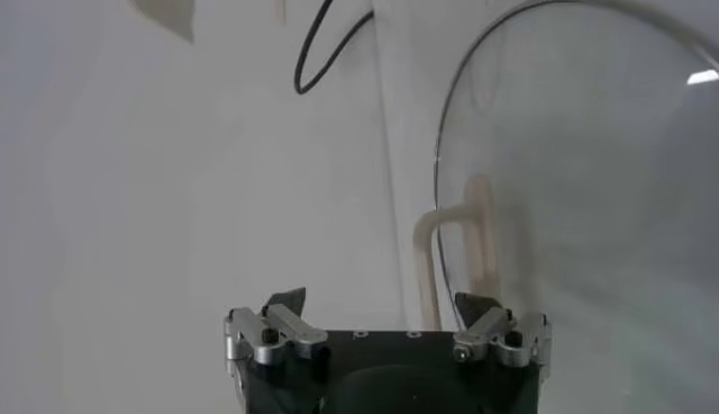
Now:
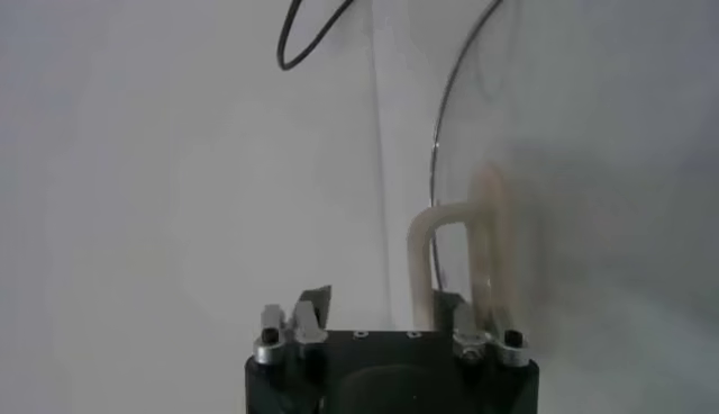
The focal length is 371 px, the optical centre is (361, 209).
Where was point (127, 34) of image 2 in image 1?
[162, 68]
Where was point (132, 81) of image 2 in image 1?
[166, 109]
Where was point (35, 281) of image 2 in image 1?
[81, 291]
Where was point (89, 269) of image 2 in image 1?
[128, 279]
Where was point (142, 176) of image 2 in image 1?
[175, 193]
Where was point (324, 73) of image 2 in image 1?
[336, 95]
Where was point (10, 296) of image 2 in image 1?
[60, 305]
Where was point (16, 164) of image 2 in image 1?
[67, 187]
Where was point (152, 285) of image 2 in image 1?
[184, 292]
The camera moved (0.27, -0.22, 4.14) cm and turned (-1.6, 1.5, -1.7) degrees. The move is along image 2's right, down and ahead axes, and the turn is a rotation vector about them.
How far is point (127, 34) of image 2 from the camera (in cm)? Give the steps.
Same point in image 1: (162, 68)
Lens distortion: small
With the camera's turn undone = (162, 68) rotated by (1.6, -1.5, 1.7) degrees = (152, 48)
Shift in x = 152 - 127 = 25 px
Pixels from centre = 152 - 361 = -209 px
Depth = (focal length * move right - pixels from centre * move ahead) / shift = (371 * 0.27 - (-209) * 4.14) / 25 = (100.17 - (-865.26)) / 25 = 965.43 / 25 = 38.6 cm
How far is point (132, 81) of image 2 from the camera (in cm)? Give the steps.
Same point in image 1: (166, 109)
Lens distortion: small
With the camera's turn undone = (166, 109) rotated by (1.6, -1.5, 1.7) degrees = (155, 90)
Shift in x = 155 - 132 = 23 px
Pixels from centre = 155 - 361 = -206 px
Depth = (focal length * move right - pixels from centre * move ahead) / shift = (371 * 0.27 - (-206) * 4.14) / 23 = (100.17 - (-852.84)) / 23 = 953.01 / 23 = 41.4 cm
